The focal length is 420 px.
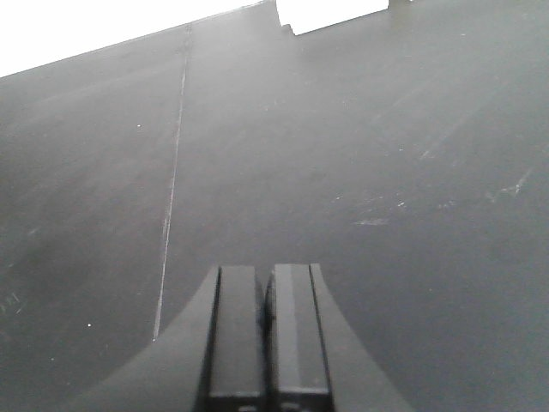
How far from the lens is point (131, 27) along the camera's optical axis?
2.460 ft

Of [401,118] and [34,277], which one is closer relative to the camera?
[34,277]

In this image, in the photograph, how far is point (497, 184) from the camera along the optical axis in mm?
284

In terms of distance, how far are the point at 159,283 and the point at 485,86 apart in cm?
32.1

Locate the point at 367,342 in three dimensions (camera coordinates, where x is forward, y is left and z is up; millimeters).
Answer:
(223, -54, -81)

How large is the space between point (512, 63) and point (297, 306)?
0.401 metres

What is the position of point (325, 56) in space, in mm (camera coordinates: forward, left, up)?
(505, -72, 156)

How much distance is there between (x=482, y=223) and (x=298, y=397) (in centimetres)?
23.0

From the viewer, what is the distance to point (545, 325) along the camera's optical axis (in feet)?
0.676

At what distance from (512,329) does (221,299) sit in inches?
6.99

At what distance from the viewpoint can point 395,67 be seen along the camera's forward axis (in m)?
0.443

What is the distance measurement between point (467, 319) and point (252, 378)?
0.595ft

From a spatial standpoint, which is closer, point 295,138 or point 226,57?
point 295,138

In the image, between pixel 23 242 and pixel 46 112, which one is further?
pixel 46 112

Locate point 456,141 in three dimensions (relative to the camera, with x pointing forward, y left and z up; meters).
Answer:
(0.329, -0.148, 0.035)

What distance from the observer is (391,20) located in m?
0.536

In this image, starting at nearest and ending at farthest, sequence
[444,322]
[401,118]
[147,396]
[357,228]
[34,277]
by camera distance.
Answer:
[147,396] → [444,322] → [357,228] → [34,277] → [401,118]

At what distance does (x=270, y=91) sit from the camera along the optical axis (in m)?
0.474

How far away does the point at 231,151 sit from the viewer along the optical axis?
0.400 metres

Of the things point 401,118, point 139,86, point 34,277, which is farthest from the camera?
point 139,86

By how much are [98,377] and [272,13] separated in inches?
23.04

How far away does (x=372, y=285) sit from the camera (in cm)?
24.8

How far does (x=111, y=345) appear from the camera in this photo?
26.1 cm
